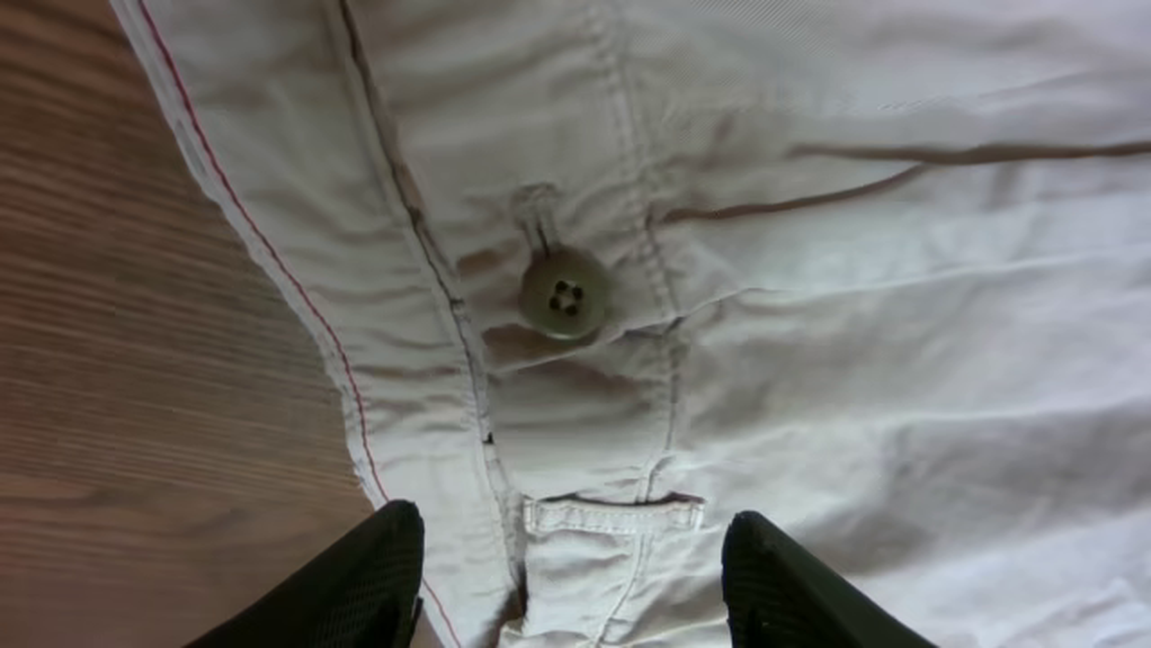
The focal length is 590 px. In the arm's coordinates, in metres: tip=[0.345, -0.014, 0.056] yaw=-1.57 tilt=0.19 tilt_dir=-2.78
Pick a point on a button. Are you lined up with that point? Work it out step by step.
Button: pixel (562, 294)
Spot straight below the gripper: (557, 310)
Error right in the image ≈ 0.002 m
Error up in the image ≈ 0.004 m
Image right, in the arm's axes = (cos(yaw), sin(yaw)) = (cos(-1.57), sin(-1.57)) = (0.001, -1.000)
Image up, in the arm's axes = (-sin(yaw), cos(yaw)) = (1.000, 0.001)
Move = error right × image right + error up × image up = 0.002 × (0.001, -1.000) + 0.004 × (1.000, 0.001) = (0.004, -0.002) m
New position = tip + move = (0.345, -0.014) + (0.004, -0.002) = (0.349, -0.016) m
Distance to move = √(0.004² + (-0.002)²) = 0.004 m
Lined up (within 0.02 m)? 0.004 < 0.02, so yes
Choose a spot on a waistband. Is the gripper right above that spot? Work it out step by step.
Waistband: pixel (405, 270)
Spot straight below the gripper: (557, 310)
Error right in the image ≈ -0.035 m
Error up in the image ≈ 0.011 m
Image right, in the arm's axes = (cos(yaw), sin(yaw)) = (cos(-1.57), sin(-1.57)) = (0.001, -1.000)
Image up, in the arm's axes = (-sin(yaw), cos(yaw)) = (1.000, 0.001)
Move = error right × image right + error up × image up = -0.035 × (0.001, -1.000) + 0.011 × (1.000, 0.001) = (0.011, 0.035) m
New position = tip + move = (0.345, -0.014) + (0.011, 0.035) = (0.356, 0.021) m
Distance to move = √(0.011² + 0.035²) = 0.037 m
Lined up (within 0.02 m)? 0.037 ≥ 0.02, so no
